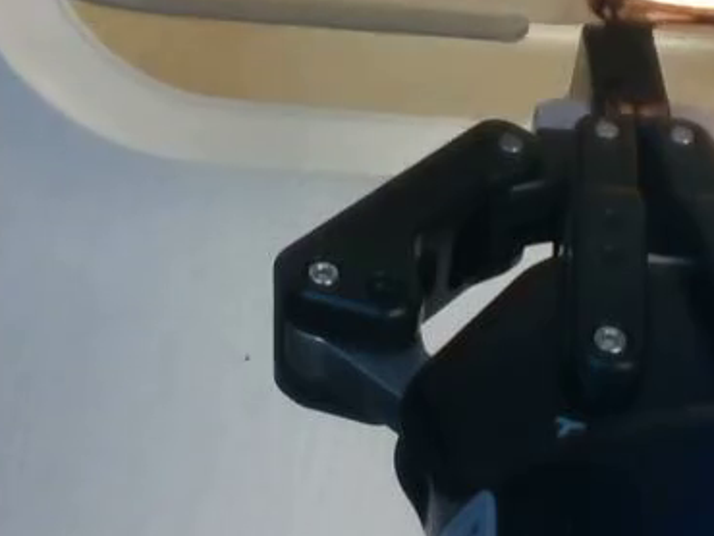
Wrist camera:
| larger camera distance the point at (608,359) or the point at (533,193) | The point at (533,193) |
| camera depth of the point at (427,193) | 17 centimeters |
| depth to the point at (294,508) | 56 centimeters |
| the point at (292,147) observed depth | 34 centimeters |
| distance the point at (533,193) to the point at (363,527) | 41 centimeters |
| distance camera to the point at (363,527) | 56 centimeters |
| the point at (31,373) camera distance | 53 centimeters |
